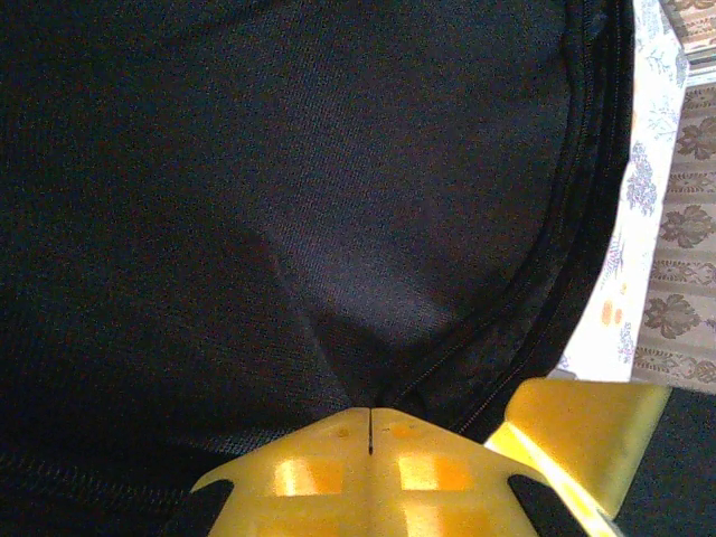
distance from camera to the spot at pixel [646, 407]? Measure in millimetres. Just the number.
102
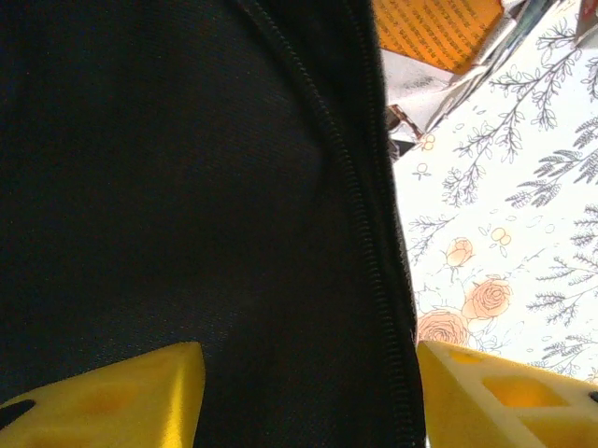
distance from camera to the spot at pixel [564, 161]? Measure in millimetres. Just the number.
211
